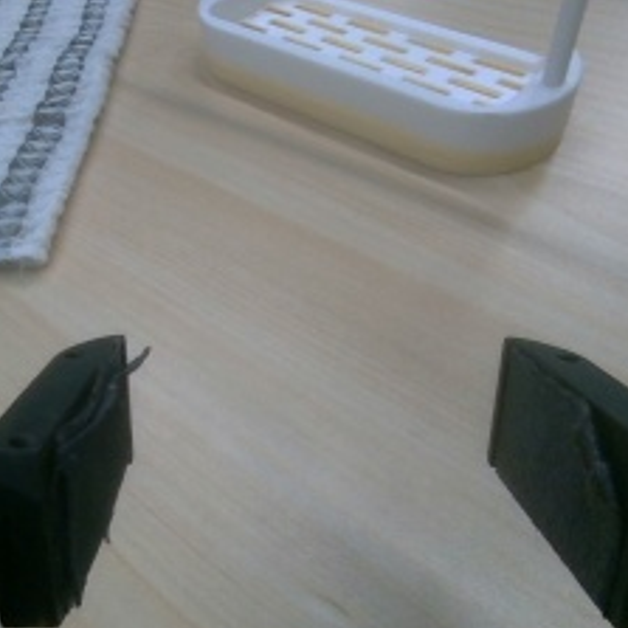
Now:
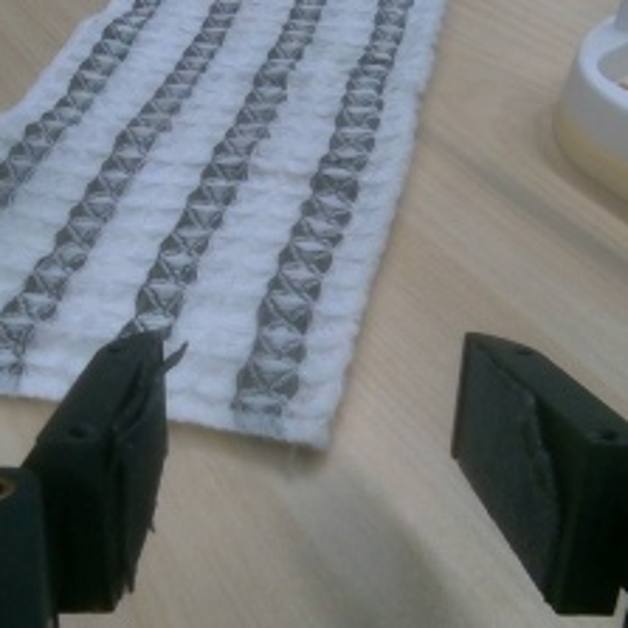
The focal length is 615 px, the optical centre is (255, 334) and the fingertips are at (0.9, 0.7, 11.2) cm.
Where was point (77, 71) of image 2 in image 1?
out of view
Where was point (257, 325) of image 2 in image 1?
out of view
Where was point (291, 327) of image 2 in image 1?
[19, 202]
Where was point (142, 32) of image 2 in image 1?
out of view
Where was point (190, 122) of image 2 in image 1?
out of view
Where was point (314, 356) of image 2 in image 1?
[33, 213]
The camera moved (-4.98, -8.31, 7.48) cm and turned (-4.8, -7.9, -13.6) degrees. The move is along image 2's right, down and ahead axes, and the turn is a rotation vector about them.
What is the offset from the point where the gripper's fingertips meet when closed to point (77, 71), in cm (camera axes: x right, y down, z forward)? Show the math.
Same point in image 1: out of view, so can't triangulate
Depth ≈ 23.1 cm
Right of the camera = (x − centre x) × depth / focal length = (77 − 255) × 23.1 / 615 = -6.7 cm
Down from the camera = (y − centre y) × depth / focal length = (71 − 334) × 23.1 / 615 = -9.9 cm
Offset = (right, down, depth) − fingertips = (-6.7, -9.9, 23.1) − (0.9, 0.7, 11.2) = (-7.6, -10.6, 11.9) cm
Between the fingers? no
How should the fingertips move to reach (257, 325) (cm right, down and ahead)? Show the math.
Same point in image 1: out of view, so can't triangulate
Depth ≈ 16.1 cm
Right of the camera = (x − centre x) × depth / focal length = (257 − 255) × 16.1 / 615 = 0.1 cm
Down from the camera = (y − centre y) × depth / focal length = (325 − 334) × 16.1 / 615 = -0.2 cm
Offset = (right, down, depth) − fingertips = (0.1, -0.2, 16.1) − (0.9, 0.7, 11.2) = (-0.8, -0.9, 4.9) cm
Between the fingers? no
